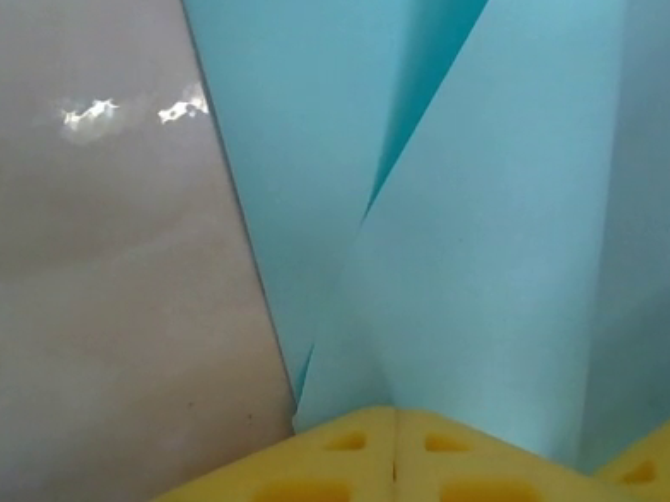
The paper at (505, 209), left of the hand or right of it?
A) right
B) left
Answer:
A)
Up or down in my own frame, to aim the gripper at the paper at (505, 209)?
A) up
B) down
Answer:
A)
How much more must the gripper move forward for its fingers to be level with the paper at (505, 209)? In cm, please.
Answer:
1.2cm.
